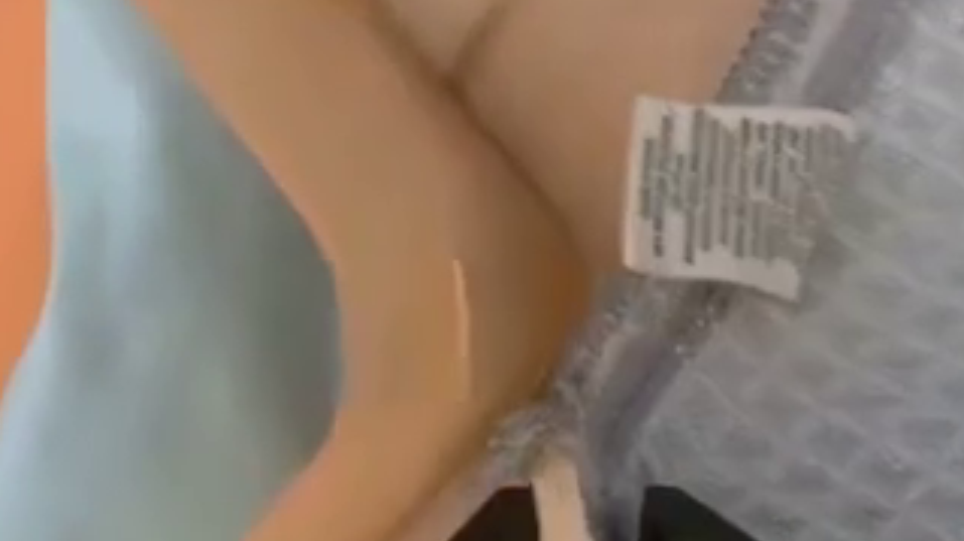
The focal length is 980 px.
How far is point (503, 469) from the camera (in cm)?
13.3
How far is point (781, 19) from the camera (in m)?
0.128
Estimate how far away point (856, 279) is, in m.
0.130
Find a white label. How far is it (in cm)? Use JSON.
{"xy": [729, 197], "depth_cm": 12.9}
